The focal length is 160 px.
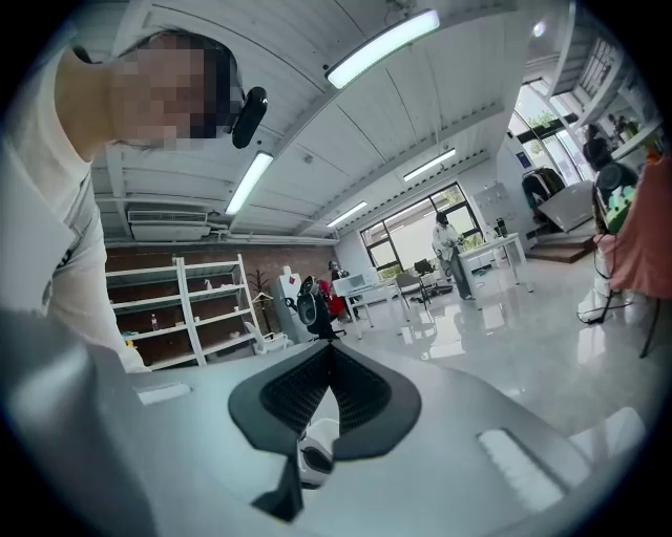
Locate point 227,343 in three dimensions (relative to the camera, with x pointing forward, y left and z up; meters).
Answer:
(2.088, 1.680, -1.263)

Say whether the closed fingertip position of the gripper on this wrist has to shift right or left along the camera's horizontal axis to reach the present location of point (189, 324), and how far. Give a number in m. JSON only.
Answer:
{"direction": "left", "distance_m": 1.935}

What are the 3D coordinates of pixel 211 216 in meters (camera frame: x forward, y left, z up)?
(2.438, 2.235, 0.862)

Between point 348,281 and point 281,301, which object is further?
point 281,301

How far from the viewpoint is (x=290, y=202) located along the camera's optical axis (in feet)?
10.40

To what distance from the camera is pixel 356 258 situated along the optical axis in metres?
5.16

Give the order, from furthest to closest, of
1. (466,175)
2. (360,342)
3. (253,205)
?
1. (466,175)
2. (253,205)
3. (360,342)

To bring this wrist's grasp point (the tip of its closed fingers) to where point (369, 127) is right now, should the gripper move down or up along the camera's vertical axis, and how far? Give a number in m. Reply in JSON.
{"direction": "up", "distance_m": 2.019}

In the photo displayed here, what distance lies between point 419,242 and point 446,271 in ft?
7.50

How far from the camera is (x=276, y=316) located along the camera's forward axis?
3.35m

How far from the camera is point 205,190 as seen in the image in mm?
1902

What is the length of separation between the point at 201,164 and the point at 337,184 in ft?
7.84

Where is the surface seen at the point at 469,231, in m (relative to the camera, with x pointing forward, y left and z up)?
(3.618, -3.797, 0.906)

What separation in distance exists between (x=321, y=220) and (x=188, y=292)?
136.41 inches

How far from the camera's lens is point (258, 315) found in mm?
3022

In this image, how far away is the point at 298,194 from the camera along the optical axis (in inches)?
117.48

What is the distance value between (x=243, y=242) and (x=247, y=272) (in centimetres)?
64.4

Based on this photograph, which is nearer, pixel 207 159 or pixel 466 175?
pixel 207 159

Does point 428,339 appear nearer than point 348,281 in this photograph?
Yes

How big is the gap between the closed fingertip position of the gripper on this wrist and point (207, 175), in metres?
2.67

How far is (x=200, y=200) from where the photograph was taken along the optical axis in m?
1.98

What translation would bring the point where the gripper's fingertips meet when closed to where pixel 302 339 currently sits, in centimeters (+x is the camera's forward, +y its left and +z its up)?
(286.0, 60.9, -145.5)

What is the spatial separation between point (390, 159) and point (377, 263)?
10.274ft

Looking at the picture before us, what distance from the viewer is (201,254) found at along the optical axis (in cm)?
258.5

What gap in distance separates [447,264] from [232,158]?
3553 mm

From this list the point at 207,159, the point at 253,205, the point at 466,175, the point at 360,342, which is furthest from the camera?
the point at 466,175

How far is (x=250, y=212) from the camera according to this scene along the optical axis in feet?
9.59
